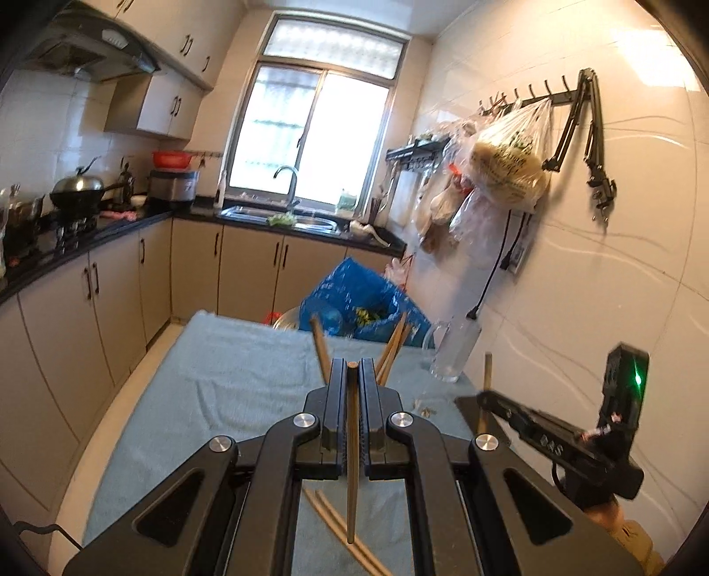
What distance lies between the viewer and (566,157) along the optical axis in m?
0.491

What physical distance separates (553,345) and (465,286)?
0.460m

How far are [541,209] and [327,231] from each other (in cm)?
123.2

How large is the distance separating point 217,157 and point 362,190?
1.171 m

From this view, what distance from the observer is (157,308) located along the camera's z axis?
1.359 m

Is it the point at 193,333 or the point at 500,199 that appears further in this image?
the point at 500,199

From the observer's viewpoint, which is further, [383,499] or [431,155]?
[431,155]

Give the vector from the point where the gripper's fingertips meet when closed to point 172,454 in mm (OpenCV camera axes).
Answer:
(-249, 186, 135)

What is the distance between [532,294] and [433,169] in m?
0.938

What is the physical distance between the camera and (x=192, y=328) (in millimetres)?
537

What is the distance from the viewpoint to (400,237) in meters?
1.718

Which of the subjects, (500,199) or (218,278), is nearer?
(500,199)

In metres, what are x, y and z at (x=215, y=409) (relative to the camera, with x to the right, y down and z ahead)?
(-0.224, 0.185, 0.373)

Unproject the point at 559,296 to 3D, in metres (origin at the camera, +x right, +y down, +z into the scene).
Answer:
(0.500, 0.002, 0.525)

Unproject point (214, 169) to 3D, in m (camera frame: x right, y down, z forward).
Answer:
(-1.058, -0.957, 1.718)

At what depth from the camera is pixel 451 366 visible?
0.613 m

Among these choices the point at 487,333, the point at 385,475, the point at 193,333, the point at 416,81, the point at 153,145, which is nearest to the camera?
the point at 385,475

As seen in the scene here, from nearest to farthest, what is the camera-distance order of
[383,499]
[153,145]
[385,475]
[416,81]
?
[385,475], [383,499], [153,145], [416,81]

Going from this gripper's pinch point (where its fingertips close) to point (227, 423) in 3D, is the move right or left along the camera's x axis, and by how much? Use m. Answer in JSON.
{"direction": "left", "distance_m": 0.197}

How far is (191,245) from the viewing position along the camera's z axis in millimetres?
1413

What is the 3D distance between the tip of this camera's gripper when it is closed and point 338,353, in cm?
50.5

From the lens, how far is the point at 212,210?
1.523 meters

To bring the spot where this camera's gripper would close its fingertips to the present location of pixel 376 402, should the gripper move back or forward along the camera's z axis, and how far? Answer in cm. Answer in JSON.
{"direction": "back", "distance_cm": 3.9}

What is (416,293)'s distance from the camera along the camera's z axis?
135.0 centimetres

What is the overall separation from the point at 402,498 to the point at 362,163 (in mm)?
2132

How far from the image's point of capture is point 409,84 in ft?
5.426

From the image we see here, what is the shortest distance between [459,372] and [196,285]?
1.566m
